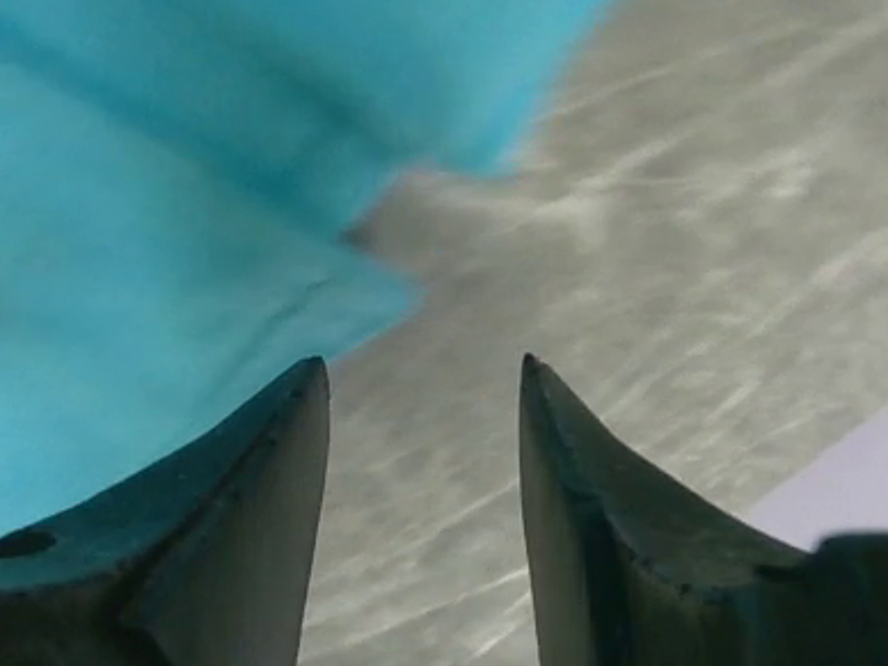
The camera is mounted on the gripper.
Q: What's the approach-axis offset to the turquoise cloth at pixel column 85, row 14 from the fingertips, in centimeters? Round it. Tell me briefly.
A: Close to 2 centimeters.
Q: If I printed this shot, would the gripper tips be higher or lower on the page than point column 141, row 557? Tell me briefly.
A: In the shot, the gripper tips appear higher than point column 141, row 557.
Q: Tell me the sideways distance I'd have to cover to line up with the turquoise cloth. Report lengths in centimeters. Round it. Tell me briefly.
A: About 4 centimeters to the left, I think.
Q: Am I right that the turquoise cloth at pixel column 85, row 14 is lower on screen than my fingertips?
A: No.
